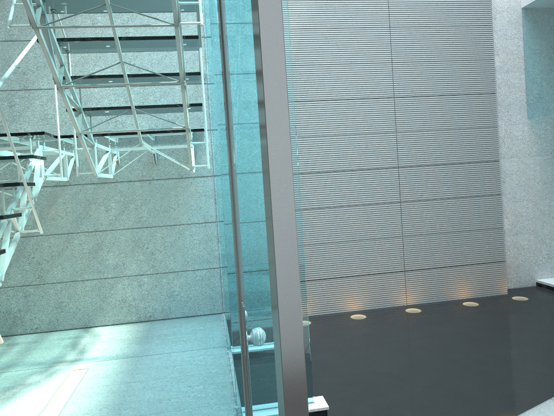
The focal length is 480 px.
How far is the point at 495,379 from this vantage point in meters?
2.69

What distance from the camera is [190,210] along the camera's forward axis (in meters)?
4.18

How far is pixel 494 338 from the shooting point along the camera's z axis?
3.33m

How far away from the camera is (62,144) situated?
3.56m

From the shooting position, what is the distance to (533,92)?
15.0 ft

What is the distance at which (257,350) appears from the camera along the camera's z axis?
94cm

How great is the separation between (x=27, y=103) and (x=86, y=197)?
2.96ft

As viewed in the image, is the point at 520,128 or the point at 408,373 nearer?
the point at 408,373

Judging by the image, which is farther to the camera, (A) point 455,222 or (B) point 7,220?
(A) point 455,222

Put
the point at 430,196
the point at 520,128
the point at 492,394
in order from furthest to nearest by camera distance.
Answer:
the point at 520,128
the point at 430,196
the point at 492,394

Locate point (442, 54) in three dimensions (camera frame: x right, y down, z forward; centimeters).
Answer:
(150, -123, 433)

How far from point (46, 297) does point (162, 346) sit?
1256mm

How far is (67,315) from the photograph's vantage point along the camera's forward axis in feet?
13.2

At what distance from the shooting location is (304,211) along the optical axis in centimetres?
415

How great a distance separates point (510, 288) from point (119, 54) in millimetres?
4112

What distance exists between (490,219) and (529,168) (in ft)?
2.45

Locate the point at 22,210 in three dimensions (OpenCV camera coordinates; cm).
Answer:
(-145, 11, 274)

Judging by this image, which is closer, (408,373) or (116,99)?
(408,373)

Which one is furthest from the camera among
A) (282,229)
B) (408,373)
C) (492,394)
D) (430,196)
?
(430,196)

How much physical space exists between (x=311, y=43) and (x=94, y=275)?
271cm

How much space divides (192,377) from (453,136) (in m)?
3.04

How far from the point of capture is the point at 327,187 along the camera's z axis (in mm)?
4180

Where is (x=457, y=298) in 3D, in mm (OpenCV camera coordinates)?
(1651, 978, 4375)
